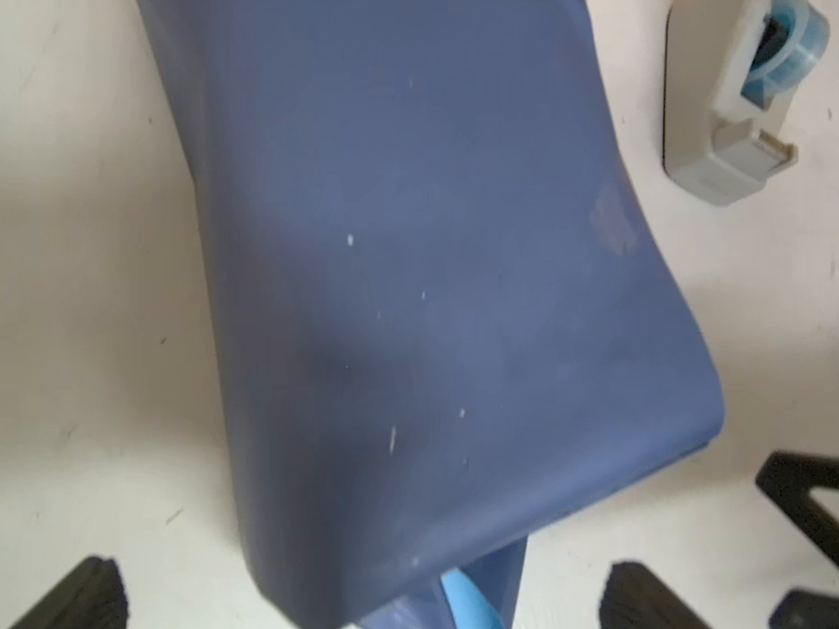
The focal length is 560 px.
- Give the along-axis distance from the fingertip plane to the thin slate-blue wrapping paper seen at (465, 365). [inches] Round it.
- Around 3 in forward.
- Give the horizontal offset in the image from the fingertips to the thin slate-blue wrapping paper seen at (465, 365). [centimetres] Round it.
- 3 cm right, roughly.
